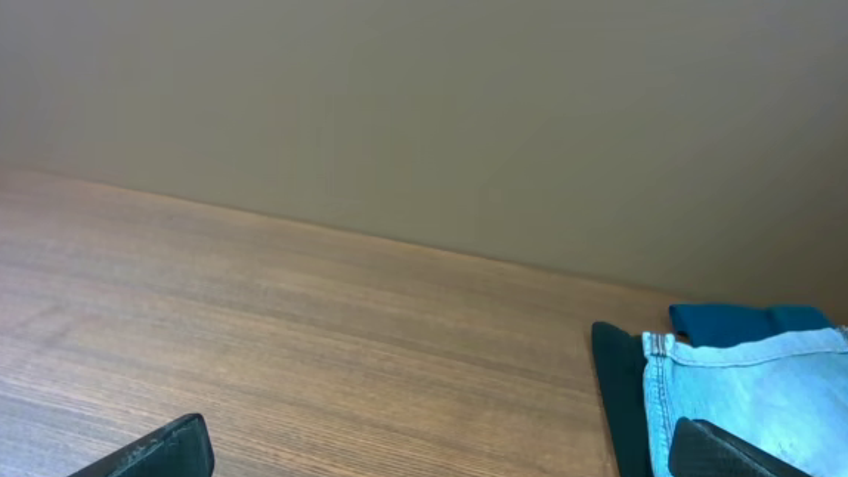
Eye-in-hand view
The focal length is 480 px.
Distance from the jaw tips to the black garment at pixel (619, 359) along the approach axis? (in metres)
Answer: 0.296 m
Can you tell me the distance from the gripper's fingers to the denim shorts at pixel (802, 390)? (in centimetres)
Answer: 43.5 cm
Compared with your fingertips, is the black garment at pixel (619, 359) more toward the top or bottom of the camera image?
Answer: top
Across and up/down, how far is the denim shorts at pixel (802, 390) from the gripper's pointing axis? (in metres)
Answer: 0.296 m to the right / 0.194 m down
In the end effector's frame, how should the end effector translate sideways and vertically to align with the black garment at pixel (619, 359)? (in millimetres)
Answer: 153 mm to the right / 193 mm down
